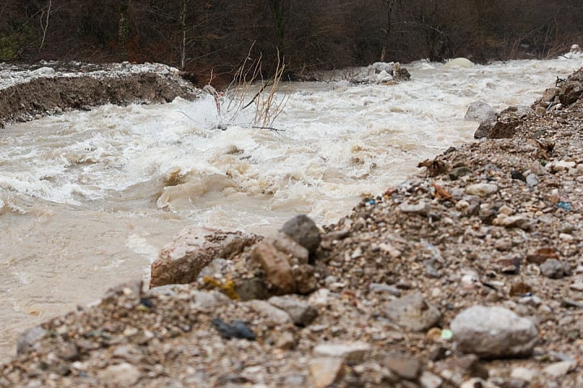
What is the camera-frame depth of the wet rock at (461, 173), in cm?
463.7
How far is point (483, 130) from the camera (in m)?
8.828
